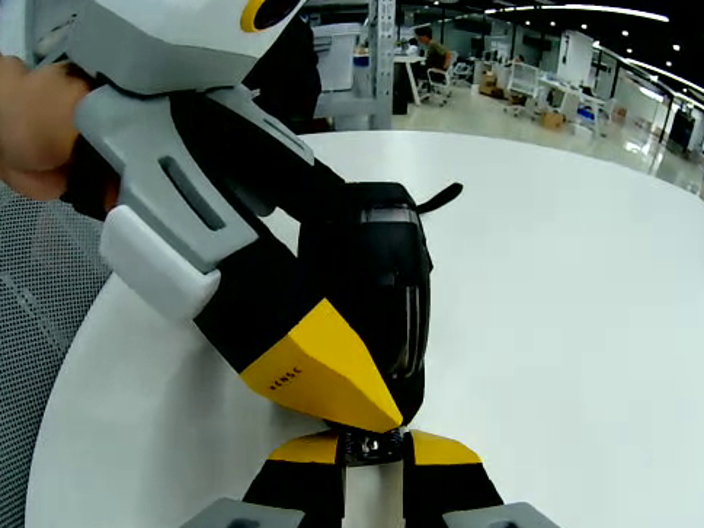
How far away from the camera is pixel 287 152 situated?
14.0 cm

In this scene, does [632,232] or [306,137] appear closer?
[632,232]

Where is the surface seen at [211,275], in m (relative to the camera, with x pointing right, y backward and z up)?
(-0.032, -0.065, -0.002)

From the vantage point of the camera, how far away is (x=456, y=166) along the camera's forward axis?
0.342m

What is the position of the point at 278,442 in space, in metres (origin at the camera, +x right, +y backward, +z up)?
(-0.035, -0.122, -0.081)

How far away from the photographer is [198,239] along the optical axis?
65 mm

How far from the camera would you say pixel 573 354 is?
0.476ft

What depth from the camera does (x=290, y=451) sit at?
0.083 m

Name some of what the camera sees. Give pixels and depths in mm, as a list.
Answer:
- case (378, 274): 94 mm

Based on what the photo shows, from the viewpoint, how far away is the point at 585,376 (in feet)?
0.435

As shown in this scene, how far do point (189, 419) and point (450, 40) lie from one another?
5.876 m

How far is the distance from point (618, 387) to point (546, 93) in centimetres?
488.6

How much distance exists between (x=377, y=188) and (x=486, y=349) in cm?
10.6

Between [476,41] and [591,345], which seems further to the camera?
[476,41]

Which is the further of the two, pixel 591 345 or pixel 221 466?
pixel 591 345

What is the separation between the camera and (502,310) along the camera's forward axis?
0.574ft

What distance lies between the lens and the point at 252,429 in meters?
0.127

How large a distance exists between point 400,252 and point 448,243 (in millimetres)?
142
